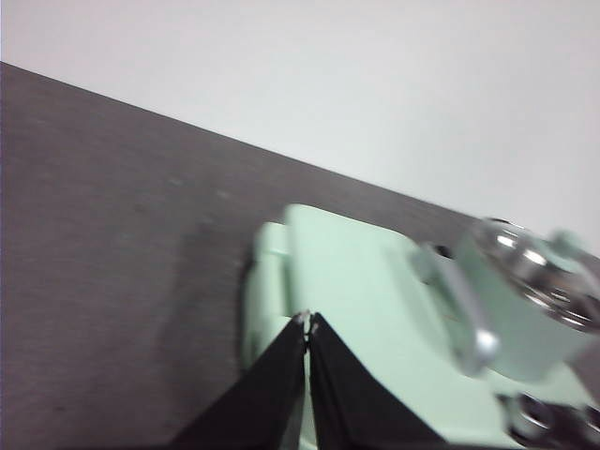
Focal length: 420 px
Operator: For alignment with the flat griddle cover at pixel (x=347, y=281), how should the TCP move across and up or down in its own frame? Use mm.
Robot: right: 35 mm / down: 108 mm
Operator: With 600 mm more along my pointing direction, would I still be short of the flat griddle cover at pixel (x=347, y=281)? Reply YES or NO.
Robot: NO
